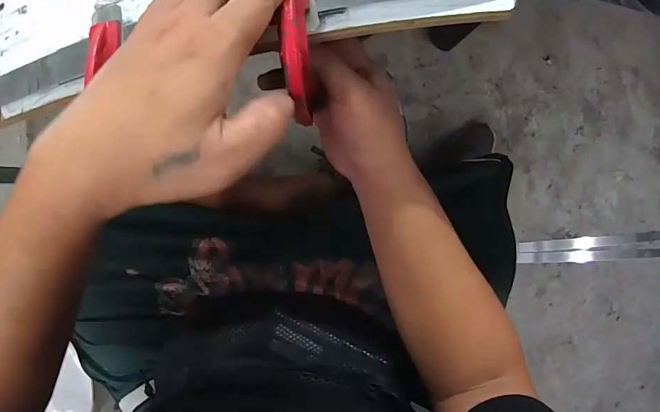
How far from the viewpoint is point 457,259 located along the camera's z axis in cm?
32.7

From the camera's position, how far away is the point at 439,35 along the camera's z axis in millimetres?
1019

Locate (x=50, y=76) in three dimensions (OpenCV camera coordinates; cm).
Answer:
(-19.5, -9.4, 25.2)

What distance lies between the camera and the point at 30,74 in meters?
0.25

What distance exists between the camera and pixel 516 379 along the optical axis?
1.028 ft

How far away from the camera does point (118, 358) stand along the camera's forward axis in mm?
433

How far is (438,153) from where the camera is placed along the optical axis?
1.01 metres

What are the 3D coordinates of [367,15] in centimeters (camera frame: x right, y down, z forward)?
(2.5, -11.3, 24.3)

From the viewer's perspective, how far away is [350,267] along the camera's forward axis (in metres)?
0.45

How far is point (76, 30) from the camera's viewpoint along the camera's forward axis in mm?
255

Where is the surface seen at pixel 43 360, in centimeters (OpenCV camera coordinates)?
(-17.2, 9.6, 21.1)

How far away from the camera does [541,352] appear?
104.7 centimetres
